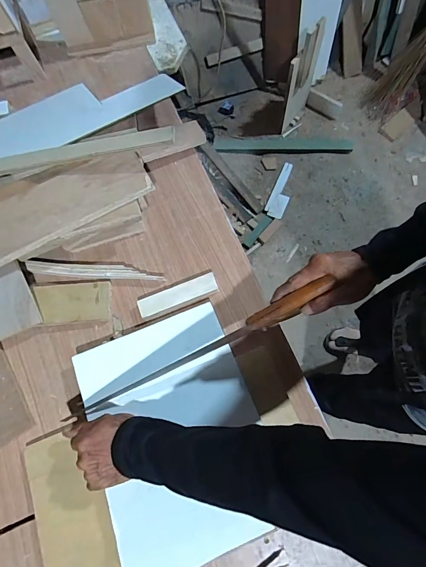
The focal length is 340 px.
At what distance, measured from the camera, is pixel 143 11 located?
0.728 m

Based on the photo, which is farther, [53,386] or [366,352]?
[366,352]

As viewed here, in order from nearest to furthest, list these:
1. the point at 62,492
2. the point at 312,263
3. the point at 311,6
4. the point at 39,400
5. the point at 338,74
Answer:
1. the point at 312,263
2. the point at 62,492
3. the point at 39,400
4. the point at 311,6
5. the point at 338,74

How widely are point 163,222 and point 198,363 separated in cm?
27.6

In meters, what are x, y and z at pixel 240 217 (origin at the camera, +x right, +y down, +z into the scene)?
(0.123, -0.285, 1.456)

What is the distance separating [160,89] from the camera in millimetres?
650

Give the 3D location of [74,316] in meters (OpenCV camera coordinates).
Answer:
(-0.231, 0.056, 0.581)

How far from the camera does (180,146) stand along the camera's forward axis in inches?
25.90

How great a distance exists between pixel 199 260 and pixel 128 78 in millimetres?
481

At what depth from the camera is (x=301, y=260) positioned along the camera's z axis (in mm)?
1392

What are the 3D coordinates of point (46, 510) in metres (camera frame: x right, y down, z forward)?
(-0.234, 0.324, 0.493)

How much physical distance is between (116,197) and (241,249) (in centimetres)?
22.9

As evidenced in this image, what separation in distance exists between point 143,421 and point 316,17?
1.805 metres

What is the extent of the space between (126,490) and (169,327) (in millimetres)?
236

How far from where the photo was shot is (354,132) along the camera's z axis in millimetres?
1545

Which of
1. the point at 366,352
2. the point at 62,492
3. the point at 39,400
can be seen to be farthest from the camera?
the point at 366,352

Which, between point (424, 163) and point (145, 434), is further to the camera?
point (424, 163)

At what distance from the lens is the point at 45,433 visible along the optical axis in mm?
538

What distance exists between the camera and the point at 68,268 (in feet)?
2.000

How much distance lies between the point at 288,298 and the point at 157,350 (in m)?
0.234

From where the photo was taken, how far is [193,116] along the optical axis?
5.248 feet

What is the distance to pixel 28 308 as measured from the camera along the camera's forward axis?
0.570 meters

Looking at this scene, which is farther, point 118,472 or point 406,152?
point 406,152
